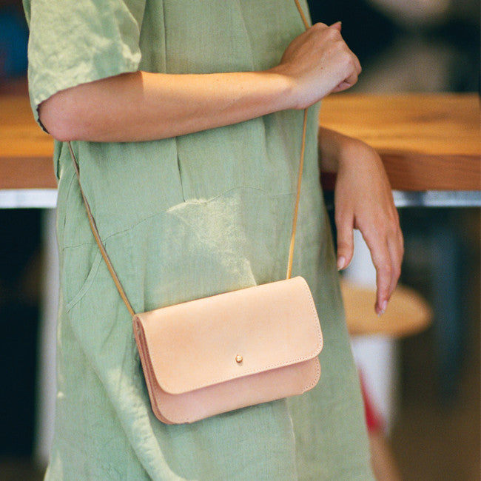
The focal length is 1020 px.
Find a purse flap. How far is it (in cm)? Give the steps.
Position in the image: (231, 334)
Edge pixels: (139, 349), (317, 315)
Apparent size = √((317 - 139)² + (349 - 315)²) = 181 px
Real size ≈ 19.0 cm
Distance from the camera = focal length · real size / apparent size = 1020 · 19.0 / 181 = 107.1 cm
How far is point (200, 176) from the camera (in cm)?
107.6
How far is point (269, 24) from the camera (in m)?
1.161
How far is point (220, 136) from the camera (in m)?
1.094
